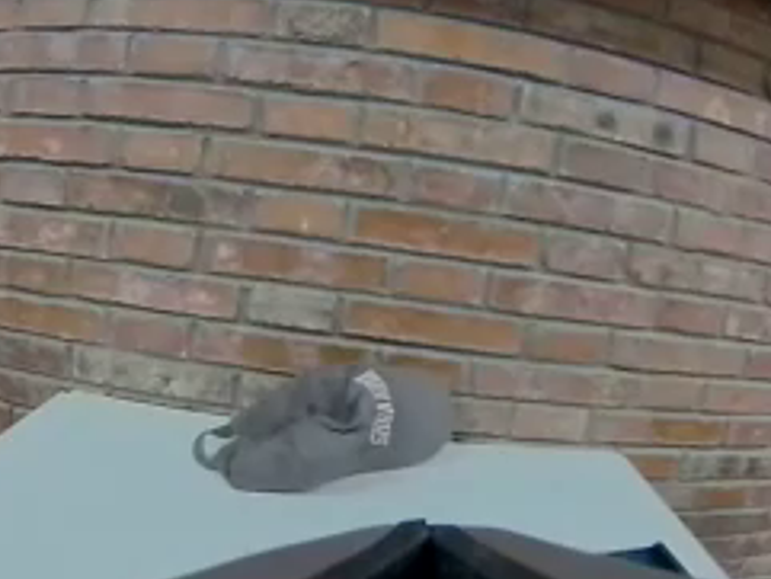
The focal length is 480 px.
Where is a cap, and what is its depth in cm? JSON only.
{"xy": [324, 427], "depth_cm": 46.8}
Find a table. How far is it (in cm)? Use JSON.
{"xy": [4, 545], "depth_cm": 30.5}
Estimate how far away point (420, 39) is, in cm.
53.5
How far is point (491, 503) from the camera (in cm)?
51.2
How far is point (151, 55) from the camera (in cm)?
51.3
